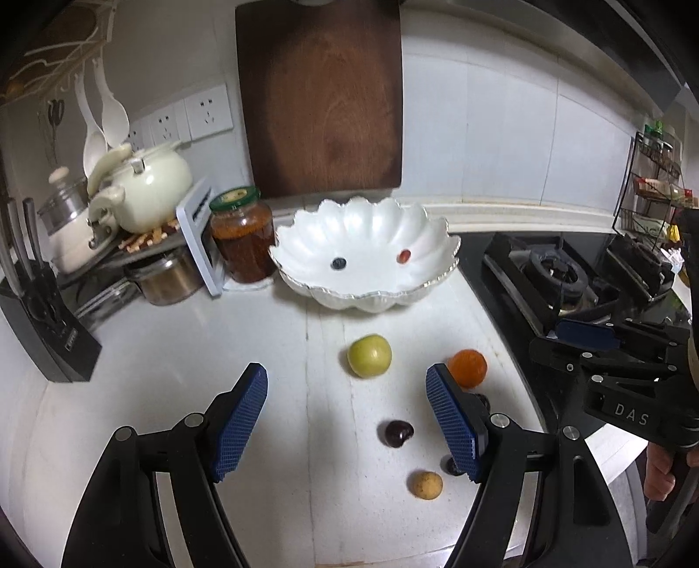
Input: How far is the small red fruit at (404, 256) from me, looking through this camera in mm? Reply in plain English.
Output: Roughly 427 mm.
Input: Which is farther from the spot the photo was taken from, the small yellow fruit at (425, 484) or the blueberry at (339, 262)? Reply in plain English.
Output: It's the blueberry.
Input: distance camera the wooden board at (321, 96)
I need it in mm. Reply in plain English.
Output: Roughly 345 mm from the viewpoint.
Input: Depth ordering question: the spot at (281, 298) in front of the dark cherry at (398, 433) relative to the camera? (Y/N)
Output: N.
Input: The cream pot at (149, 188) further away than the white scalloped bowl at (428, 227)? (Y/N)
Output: N.
